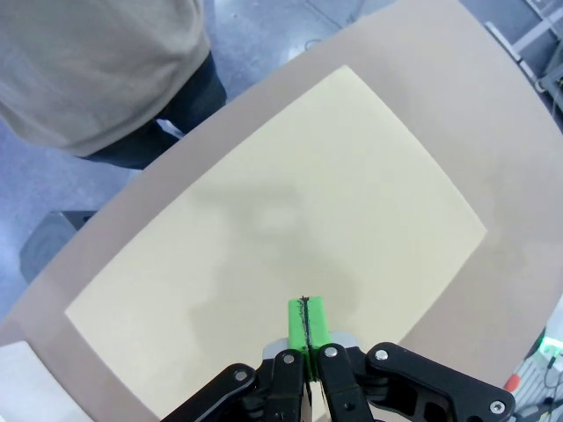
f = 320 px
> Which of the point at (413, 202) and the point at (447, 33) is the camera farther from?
the point at (447, 33)
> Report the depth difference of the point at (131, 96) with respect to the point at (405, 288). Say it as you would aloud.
one hundred forty-two millimetres
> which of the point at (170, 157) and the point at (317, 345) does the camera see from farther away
the point at (170, 157)
